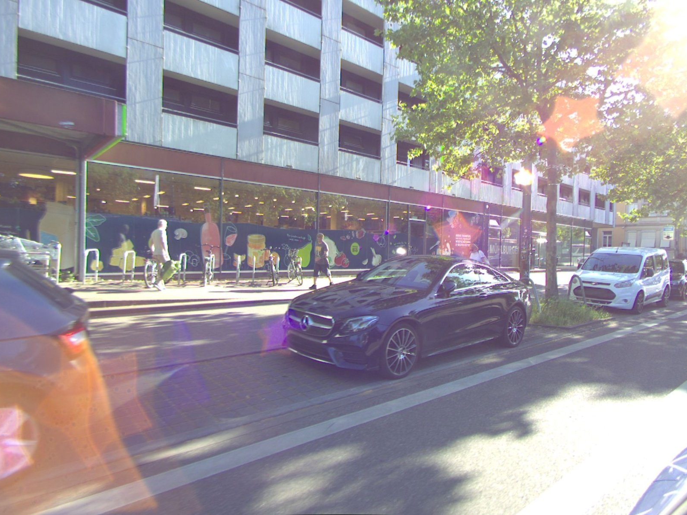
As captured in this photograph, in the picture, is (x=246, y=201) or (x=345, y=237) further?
(x=246, y=201)

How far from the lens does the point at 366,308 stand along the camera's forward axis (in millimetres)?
5056

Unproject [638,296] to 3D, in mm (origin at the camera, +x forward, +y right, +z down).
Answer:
(11507, 7893, 1016)

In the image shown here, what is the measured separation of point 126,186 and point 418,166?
14544 mm

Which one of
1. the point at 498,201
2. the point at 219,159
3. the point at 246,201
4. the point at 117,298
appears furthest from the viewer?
the point at 498,201

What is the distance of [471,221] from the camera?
23304 millimetres

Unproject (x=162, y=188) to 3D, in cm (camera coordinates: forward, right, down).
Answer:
(1666, -711, -260)

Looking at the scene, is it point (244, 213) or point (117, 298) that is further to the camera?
point (244, 213)

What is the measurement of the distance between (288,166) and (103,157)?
238 inches

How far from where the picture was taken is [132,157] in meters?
12.1

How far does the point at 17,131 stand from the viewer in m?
8.67

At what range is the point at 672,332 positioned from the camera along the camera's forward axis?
8.55 m

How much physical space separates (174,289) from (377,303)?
7.52m

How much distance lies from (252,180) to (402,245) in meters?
8.01

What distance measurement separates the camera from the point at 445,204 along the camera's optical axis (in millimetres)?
21758

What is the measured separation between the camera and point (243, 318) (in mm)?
8288

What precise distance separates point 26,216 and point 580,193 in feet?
131

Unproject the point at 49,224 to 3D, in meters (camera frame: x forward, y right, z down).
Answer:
(10.91, -7.59, -0.82)

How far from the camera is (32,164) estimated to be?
12.1m

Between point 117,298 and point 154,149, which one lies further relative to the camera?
point 154,149

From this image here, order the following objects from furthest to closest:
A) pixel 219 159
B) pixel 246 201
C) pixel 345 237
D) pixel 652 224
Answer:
1. pixel 652 224
2. pixel 246 201
3. pixel 345 237
4. pixel 219 159

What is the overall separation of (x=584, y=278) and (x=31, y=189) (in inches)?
780

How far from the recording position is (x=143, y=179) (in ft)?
45.9
